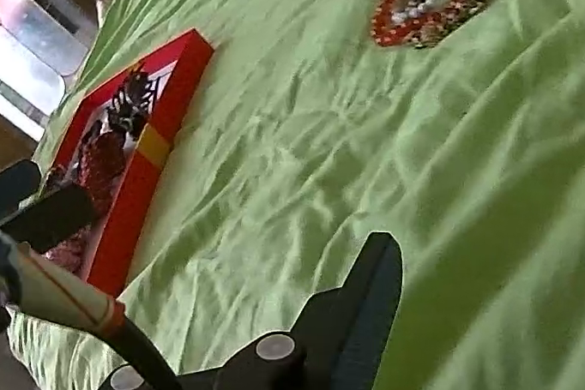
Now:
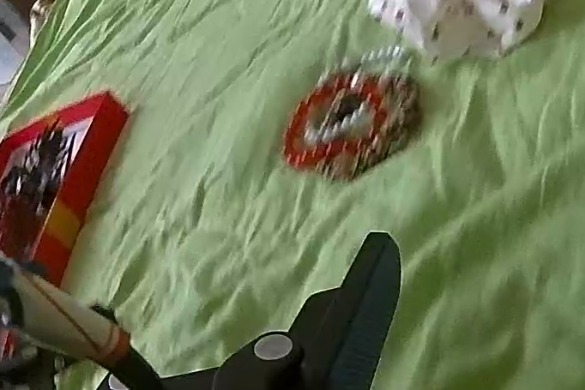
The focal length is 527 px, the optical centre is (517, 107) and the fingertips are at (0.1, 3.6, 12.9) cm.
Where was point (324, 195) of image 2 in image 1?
[413, 60]
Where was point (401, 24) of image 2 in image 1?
out of view
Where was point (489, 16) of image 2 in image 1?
out of view
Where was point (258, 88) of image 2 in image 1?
out of view
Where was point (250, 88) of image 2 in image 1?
out of view
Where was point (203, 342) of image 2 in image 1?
[301, 196]
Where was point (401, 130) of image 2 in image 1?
out of view
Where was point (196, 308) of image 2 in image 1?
[295, 172]
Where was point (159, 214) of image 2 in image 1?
[253, 114]
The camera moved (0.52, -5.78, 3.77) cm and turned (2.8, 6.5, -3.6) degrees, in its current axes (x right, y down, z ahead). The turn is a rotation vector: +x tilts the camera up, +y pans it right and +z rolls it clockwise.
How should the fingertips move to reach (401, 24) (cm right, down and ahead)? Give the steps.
Same point in image 1: out of view, so can't triangulate
Estimated depth ≈ 23.1 cm
Right of the camera = (x − centre x) × depth / focal length = (401 − 517) × 23.1 / 527 = -5.1 cm
Down from the camera = (y − centre y) × depth / focal length = (24 − 107) × 23.1 / 527 = -3.6 cm
Offset = (right, down, depth) − fingertips = (-5.1, -3.6, 23.1) − (0.1, 3.6, 12.9) = (-5.2, -7.2, 10.2) cm
Would the fingertips close on that exact spot? no
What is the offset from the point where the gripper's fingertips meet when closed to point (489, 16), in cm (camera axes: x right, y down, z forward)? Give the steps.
Same point in image 1: out of view, so can't triangulate
Estimated depth ≈ 23.3 cm
Right of the camera = (x − centre x) × depth / focal length = (489 − 517) × 23.3 / 527 = -1.2 cm
Down from the camera = (y − centre y) × depth / focal length = (16 − 107) × 23.3 / 527 = -4.0 cm
Offset = (right, down, depth) − fingertips = (-1.2, -4.0, 23.3) − (0.1, 3.6, 12.9) = (-1.3, -7.6, 10.4) cm
Would the fingertips close on that exact spot? no
